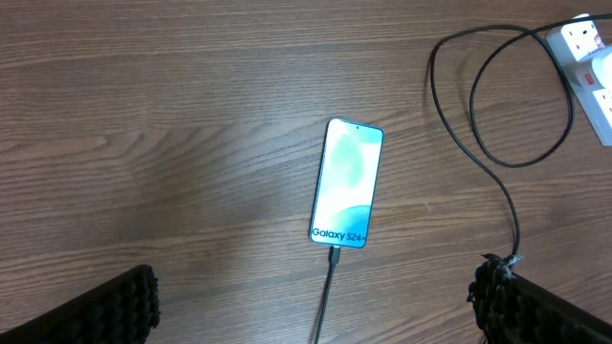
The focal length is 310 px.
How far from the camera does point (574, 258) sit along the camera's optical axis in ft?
1.579

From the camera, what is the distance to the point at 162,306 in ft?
1.183

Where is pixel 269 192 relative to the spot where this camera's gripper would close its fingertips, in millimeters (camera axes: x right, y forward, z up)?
(-45, 290, 9)

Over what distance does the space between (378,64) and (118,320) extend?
409 millimetres

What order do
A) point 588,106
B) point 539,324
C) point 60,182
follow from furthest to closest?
point 588,106
point 60,182
point 539,324

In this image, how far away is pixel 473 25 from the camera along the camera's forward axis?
0.442m

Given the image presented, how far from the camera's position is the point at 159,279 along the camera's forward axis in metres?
0.360

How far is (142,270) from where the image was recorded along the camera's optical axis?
84mm

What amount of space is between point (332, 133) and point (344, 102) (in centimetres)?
4.6

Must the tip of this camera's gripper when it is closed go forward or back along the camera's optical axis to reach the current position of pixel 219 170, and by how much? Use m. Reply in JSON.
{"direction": "forward", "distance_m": 0.277}

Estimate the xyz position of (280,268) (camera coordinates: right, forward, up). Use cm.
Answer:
(-3.2, 38.9, -12.1)

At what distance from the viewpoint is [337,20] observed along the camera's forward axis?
40.1 cm

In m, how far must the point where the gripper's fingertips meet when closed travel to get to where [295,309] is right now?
0.329

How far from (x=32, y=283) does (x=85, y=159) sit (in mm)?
145

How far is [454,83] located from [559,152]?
20.8 centimetres

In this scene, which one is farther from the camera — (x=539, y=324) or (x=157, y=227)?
(x=157, y=227)

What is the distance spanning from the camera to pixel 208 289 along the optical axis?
37.1cm

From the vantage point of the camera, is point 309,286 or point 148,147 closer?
point 148,147

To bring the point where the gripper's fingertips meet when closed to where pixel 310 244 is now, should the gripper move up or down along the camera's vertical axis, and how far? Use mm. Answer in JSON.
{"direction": "down", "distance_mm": 57}

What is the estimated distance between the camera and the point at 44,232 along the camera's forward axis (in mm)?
336

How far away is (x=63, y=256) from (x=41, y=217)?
0.160 ft

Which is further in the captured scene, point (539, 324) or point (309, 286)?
point (309, 286)

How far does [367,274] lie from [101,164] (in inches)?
13.77

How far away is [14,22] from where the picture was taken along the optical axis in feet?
1.083

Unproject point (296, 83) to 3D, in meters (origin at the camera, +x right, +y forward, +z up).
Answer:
(-0.012, 0.391, 0.112)

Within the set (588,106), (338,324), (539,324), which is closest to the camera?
(539,324)

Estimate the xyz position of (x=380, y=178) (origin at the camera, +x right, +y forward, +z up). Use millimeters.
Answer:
(98, 414, -7)
